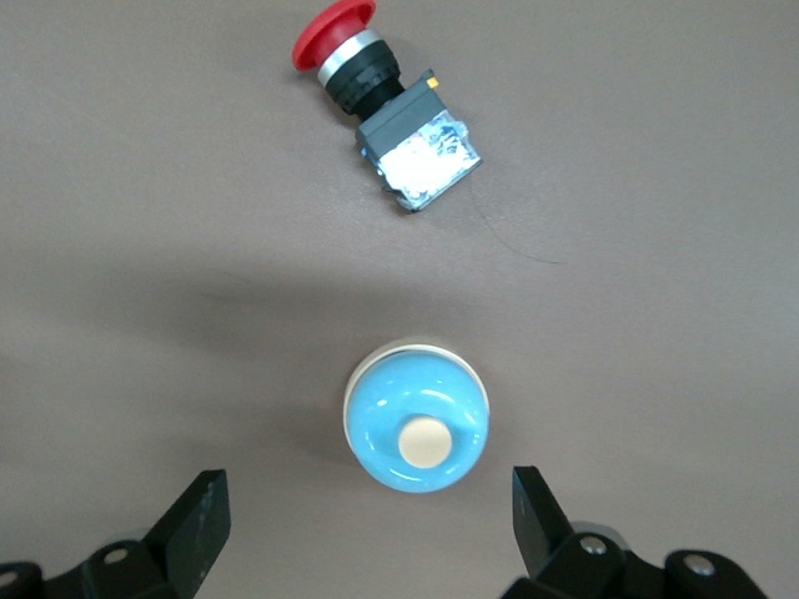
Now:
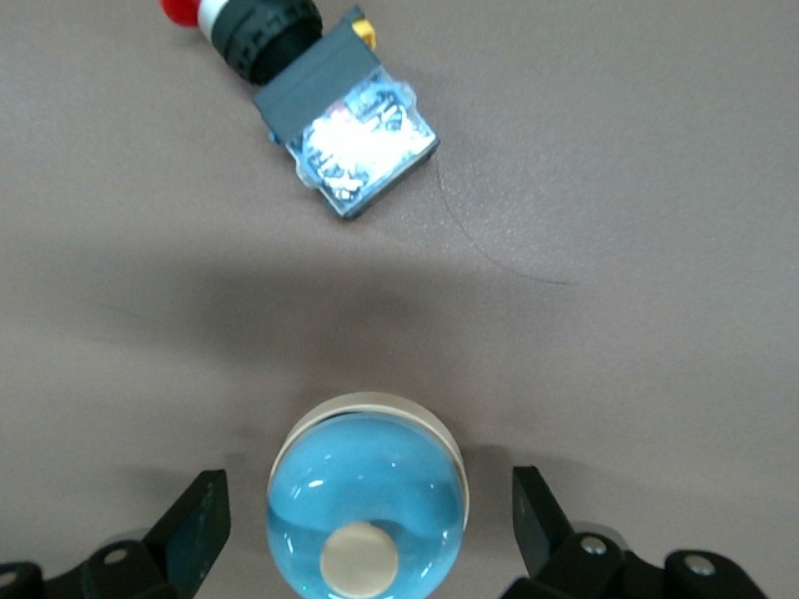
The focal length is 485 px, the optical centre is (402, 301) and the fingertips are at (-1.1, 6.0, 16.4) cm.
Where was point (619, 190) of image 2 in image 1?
[595, 198]
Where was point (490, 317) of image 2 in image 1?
[502, 286]
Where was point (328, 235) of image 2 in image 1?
[390, 223]
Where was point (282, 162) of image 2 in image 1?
[360, 170]
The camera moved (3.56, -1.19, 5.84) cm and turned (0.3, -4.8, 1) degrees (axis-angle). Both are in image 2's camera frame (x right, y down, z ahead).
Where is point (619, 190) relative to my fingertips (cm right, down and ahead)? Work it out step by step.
In image 1: (595, 198)
Lens distortion: small
Without the rotation = (595, 198) rotated by (-0.3, 4.8, -1) degrees = (642, 193)
Shift in x = 642 - 619 = 23 px
Pixels from centre = 642 - 402 = 240 px
Depth = (focal length * move right - pixels from centre * move ahead) / shift = (485 * 3.56 - 240 * 5.84) / 23 = (1726.6 - 1401.6) / 23 = 325 / 23 = 14.1 cm
Right of the camera = (x - centre x) * depth / focal length = (619 - 402) * 14.1 / 485 = 6.3 cm
Down from the camera = (y - centre y) * depth / focal length = (190 - 301) * 14.1 / 485 = -3.2 cm
Offset = (right, down, depth) - fingertips = (6.3, -3.2, 14.1) - (-1.1, 6.0, 16.4) = (7.4, -9.2, -2.3) cm
Would closing now pinch that exact spot? no
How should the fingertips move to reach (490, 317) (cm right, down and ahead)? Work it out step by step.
In image 1: (502, 286)
Lens distortion: small
Without the rotation = (502, 286) rotated by (-0.3, 4.8, -1) degrees = (545, 286)
Shift in x = 545 - 490 = 55 px
Pixels from centre = 545 - 402 = 143 px
Depth = (focal length * move right - pixels from centre * move ahead) / shift = (485 * 3.56 - 143 * 5.84) / 55 = (1726.6 - 835.12) / 55 = 891.48 / 55 = 16.2 cm
Right of the camera = (x - centre x) * depth / focal length = (490 - 402) * 16.2 / 485 = 2.9 cm
Down from the camera = (y - centre y) * depth / focal length = (317 - 301) * 16.2 / 485 = 0.5 cm
Offset = (right, down, depth) - fingertips = (2.9, 0.5, 16.2) - (-1.1, 6.0, 16.4) = (4.0, -5.5, -0.2) cm
Would closing now pinch that exact spot? no
